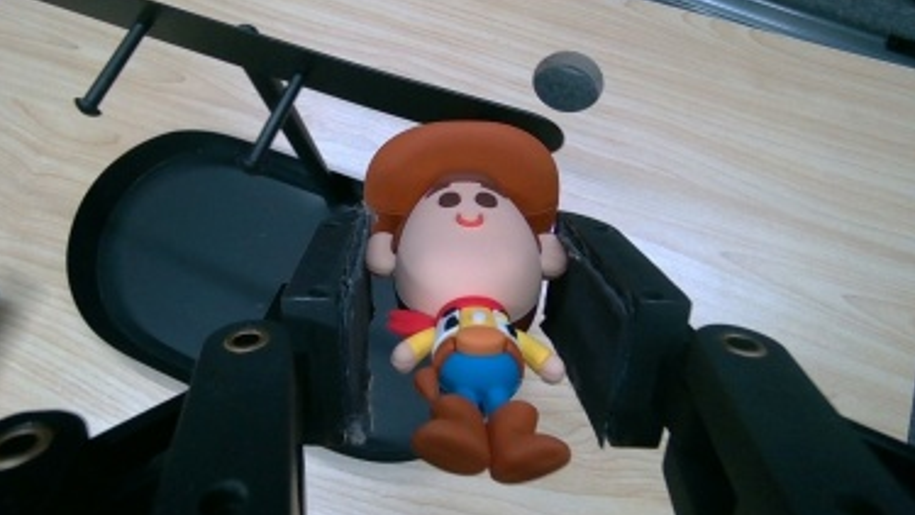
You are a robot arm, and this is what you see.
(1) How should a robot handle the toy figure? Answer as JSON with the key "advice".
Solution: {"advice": "Hold it gently by the sides of its large head, avoid squeezing hard or pulling on the thin arms, and lower it slowly before letting go."}
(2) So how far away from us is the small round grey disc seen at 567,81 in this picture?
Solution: roughly 384 mm
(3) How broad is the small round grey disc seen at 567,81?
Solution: roughly 50 mm
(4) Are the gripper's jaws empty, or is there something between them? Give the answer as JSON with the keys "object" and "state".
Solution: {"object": "gripper jaws", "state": "something between them"}
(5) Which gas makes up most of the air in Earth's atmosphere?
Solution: Nitrogen
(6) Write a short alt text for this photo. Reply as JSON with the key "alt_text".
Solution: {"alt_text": "A toy cowboy figure with a brown hat between two black gripper jaws, above a pale wooden surface with a black tray and stand."}
